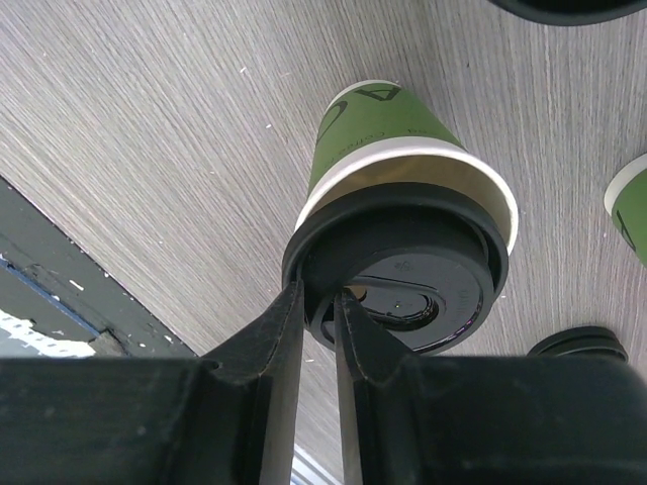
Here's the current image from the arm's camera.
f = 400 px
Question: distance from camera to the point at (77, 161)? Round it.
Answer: roughly 25 cm

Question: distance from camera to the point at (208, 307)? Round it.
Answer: roughly 34 cm

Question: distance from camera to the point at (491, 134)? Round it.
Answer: roughly 25 cm

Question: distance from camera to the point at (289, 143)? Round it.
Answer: roughly 25 cm

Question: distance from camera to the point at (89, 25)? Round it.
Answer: roughly 20 cm

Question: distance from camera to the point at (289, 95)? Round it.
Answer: roughly 23 cm

